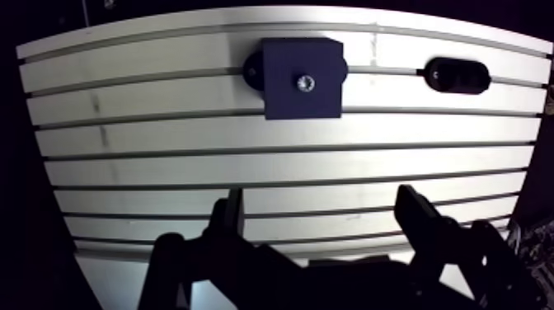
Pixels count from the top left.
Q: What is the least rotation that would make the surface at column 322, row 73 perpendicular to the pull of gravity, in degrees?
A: 1
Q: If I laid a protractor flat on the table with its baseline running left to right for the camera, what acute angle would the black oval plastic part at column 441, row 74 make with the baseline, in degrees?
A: 5
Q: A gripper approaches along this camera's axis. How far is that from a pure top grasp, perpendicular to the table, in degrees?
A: 26
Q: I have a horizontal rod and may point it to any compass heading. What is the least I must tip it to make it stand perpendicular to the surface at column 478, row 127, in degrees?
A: 90
